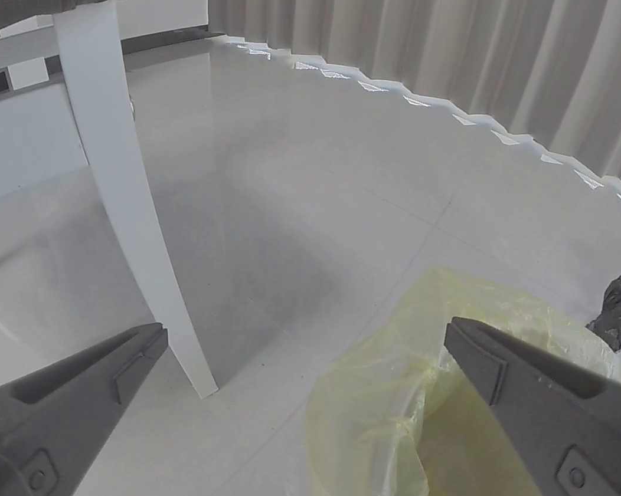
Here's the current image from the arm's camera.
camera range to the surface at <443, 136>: 95.7 centimeters
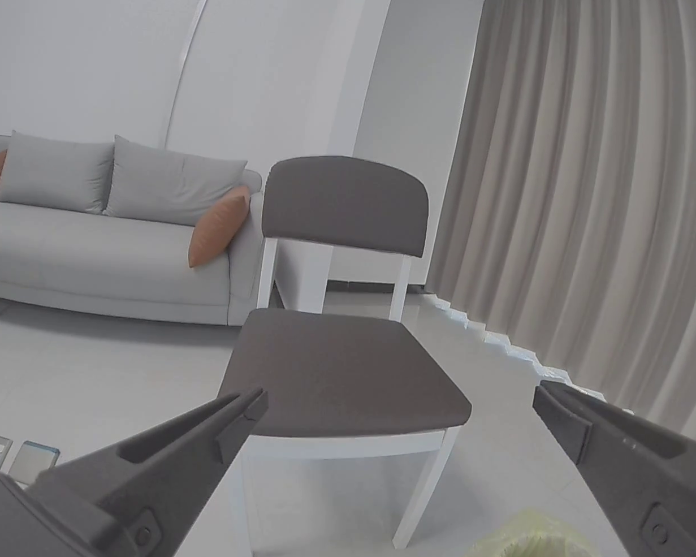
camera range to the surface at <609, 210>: 112.4 centimeters
